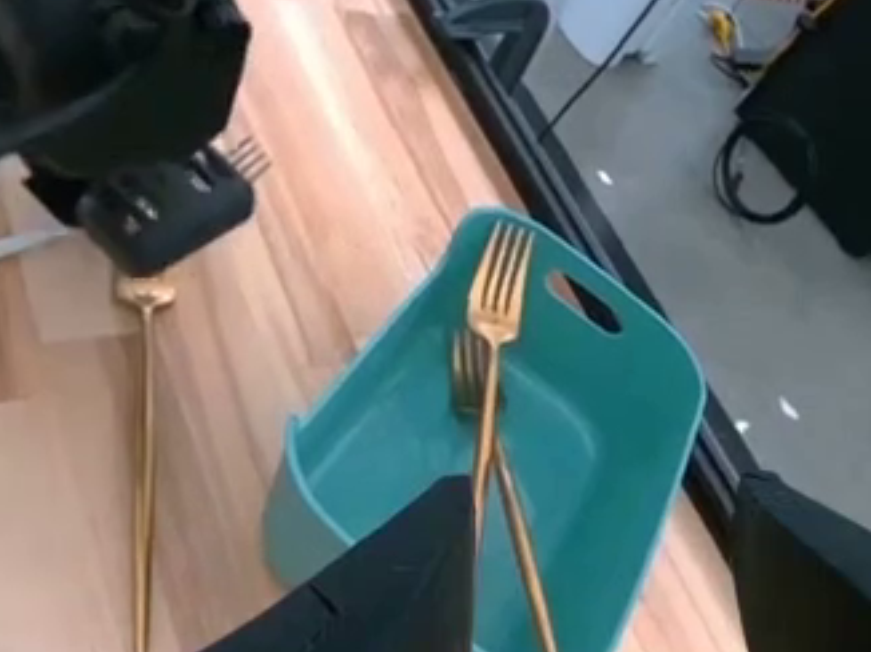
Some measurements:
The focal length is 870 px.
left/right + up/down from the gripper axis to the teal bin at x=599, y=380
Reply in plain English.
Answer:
The gripper should go 2.5 cm right and 11.6 cm down.
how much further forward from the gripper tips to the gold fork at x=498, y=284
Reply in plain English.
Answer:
About 32.0 cm, forward only.
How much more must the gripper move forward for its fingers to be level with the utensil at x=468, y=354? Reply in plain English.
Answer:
It's 30.5 cm.
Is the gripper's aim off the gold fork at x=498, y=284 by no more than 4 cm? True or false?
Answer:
false
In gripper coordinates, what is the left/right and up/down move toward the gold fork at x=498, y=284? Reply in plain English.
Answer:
Shift 2.7 cm left and 6.1 cm down.
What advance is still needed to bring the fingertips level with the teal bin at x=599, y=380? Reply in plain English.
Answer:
Around 32.8 cm forward.
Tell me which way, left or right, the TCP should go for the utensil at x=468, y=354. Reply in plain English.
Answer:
Hmm, left.
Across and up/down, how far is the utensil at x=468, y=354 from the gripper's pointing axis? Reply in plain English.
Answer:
Aligning the claw with the utensil at x=468, y=354 in gripper coordinates takes 4.2 cm left and 9.2 cm down.
